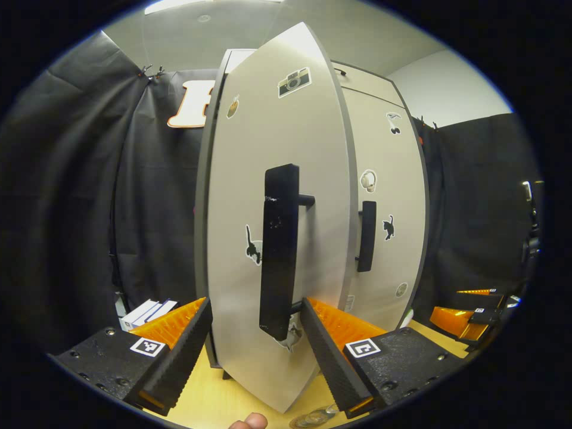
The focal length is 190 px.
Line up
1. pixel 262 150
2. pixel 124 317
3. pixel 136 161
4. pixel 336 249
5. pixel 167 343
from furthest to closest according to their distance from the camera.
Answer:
pixel 136 161 → pixel 124 317 → pixel 262 150 → pixel 336 249 → pixel 167 343

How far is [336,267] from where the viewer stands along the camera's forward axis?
0.420 ft

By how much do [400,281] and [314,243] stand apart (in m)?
0.369

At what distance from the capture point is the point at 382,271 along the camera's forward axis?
13.83 inches

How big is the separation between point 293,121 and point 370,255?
27.9 cm

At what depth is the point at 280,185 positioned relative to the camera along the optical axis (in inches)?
5.04

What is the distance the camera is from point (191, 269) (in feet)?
1.997

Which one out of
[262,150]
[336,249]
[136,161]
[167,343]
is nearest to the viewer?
[167,343]

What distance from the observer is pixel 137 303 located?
19.77 inches

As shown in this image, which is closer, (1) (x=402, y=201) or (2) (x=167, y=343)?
(2) (x=167, y=343)

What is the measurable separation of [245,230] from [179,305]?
0.460 metres

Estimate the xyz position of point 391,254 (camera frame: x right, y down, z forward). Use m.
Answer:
(0.230, 0.093, 0.356)

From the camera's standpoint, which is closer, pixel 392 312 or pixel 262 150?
pixel 262 150

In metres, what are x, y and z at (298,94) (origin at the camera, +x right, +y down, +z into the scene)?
(0.018, -0.137, 0.157)

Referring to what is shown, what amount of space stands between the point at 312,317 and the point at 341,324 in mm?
22

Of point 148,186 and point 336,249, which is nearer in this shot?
point 336,249

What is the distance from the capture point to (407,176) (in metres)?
0.371

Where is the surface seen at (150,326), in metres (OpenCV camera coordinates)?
(-0.076, 0.076, 0.071)

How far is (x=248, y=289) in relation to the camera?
0.206m

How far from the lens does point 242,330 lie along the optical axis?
0.216m

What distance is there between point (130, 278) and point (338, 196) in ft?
2.495

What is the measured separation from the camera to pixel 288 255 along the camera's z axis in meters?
0.122

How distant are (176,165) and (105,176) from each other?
0.276 m
